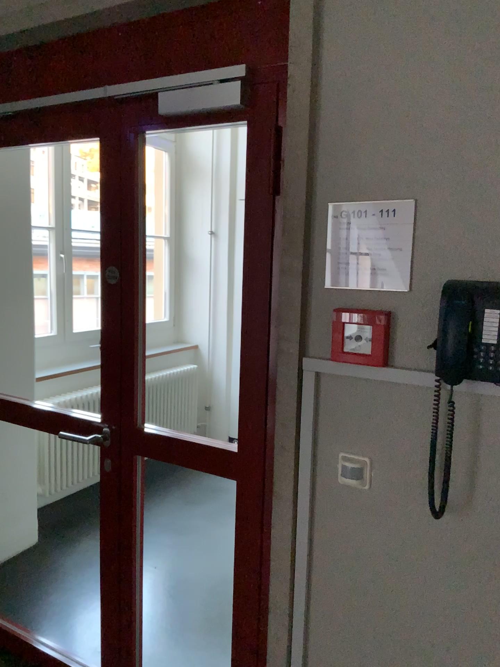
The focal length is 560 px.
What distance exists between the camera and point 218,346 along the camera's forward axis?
4.86m

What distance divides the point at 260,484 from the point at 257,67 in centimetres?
117

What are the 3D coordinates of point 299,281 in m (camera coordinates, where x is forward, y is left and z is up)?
(1.42, -0.13, 0.11)

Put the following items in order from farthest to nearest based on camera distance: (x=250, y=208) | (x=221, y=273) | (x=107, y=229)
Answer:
(x=221, y=273)
(x=107, y=229)
(x=250, y=208)

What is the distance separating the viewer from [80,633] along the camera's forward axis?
95.7 inches

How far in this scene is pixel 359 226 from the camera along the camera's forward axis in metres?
1.36

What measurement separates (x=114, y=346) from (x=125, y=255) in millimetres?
313

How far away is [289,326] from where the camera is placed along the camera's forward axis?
143cm

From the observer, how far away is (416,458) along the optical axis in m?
1.34

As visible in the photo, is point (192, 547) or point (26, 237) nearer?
point (26, 237)

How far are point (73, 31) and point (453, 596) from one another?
198 centimetres

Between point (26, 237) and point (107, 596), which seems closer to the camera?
point (107, 596)

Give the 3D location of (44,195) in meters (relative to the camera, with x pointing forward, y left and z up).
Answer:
(3.74, 1.38, 0.88)

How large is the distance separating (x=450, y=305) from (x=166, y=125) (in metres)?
0.99

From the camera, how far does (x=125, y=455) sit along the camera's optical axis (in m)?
1.88

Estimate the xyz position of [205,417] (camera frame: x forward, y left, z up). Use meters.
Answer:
(4.89, 0.38, -0.80)

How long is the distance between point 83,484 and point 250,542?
237 centimetres

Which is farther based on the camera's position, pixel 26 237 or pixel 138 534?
pixel 26 237

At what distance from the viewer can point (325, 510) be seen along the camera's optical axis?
1.48 metres

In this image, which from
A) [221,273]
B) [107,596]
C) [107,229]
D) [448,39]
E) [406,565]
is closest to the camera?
[448,39]

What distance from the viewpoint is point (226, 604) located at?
106 inches

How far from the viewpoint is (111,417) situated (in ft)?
6.25

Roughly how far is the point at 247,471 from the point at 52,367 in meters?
2.44
